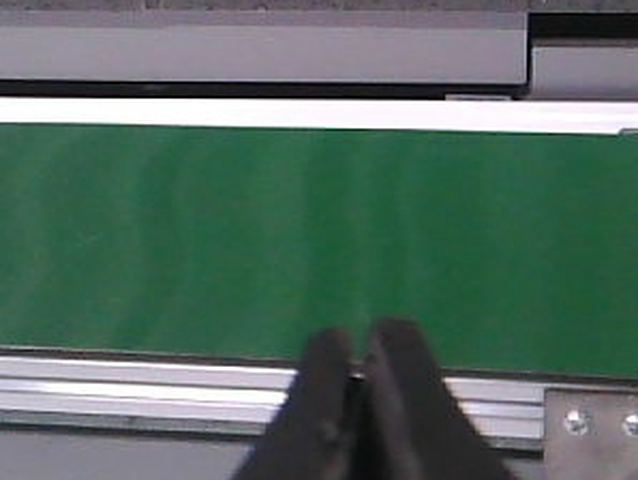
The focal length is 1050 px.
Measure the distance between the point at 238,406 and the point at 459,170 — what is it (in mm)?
132

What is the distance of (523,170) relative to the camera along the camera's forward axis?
39.3 centimetres

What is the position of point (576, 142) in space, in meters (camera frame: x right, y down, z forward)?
(0.101, -0.038, 0.409)

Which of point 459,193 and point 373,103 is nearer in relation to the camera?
point 459,193

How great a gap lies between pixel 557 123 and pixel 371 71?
11.5 centimetres

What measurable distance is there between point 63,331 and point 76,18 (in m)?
0.344

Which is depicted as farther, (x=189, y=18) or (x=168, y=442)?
(x=189, y=18)

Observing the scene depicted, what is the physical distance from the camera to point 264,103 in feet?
2.069

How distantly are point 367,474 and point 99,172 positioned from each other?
33.5cm

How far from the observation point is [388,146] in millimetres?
415

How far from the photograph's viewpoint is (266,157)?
16.32 inches

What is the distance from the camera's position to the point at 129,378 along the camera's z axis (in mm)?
318

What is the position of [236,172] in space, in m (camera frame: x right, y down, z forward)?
(-0.032, -0.026, 0.404)

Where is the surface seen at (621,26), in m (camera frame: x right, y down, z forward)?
(0.175, -0.122, 0.595)

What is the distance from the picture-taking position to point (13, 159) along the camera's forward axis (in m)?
0.425

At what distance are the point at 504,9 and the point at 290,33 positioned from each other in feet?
0.416

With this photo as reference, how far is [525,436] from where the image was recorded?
30.7cm

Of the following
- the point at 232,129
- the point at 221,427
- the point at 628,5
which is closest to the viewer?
the point at 221,427

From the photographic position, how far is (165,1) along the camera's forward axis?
1.965ft

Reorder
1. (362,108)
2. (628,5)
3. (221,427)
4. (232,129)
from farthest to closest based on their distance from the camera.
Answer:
(362,108) → (628,5) → (232,129) → (221,427)

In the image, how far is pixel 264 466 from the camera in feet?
0.286

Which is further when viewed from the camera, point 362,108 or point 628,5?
point 362,108

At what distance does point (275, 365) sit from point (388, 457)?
223 mm
